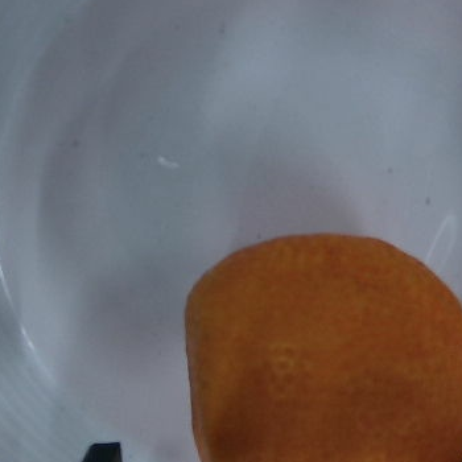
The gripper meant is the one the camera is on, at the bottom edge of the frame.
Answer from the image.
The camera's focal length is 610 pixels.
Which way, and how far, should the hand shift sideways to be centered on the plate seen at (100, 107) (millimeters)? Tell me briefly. It's 49 millimeters to the left.
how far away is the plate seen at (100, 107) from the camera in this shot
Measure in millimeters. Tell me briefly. Approximately 153 millimeters.
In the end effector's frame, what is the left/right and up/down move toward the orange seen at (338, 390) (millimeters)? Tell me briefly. Approximately 6 millimeters to the right and 30 millimeters up.
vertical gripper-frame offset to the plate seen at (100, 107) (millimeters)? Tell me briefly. 91 millimeters up in the tool frame.
